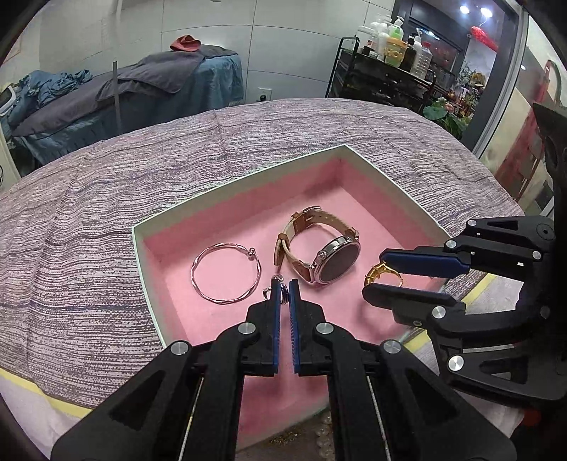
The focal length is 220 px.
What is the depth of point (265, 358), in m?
0.067
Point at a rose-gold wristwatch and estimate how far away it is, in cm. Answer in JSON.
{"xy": [331, 261], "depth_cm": 14.0}
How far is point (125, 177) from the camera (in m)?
0.212
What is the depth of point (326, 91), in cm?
110.1
